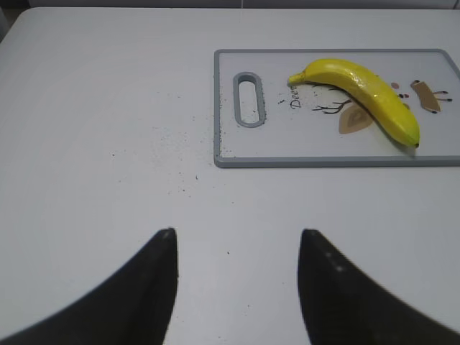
the 3d offset from hand to the banana in hand frame
[millimetres] 166 millimetres right, 4 millimetres up, 360 millimetres forward.
Am I, at my fingertips, closer than 200 millimetres to the cutting board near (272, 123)? No.
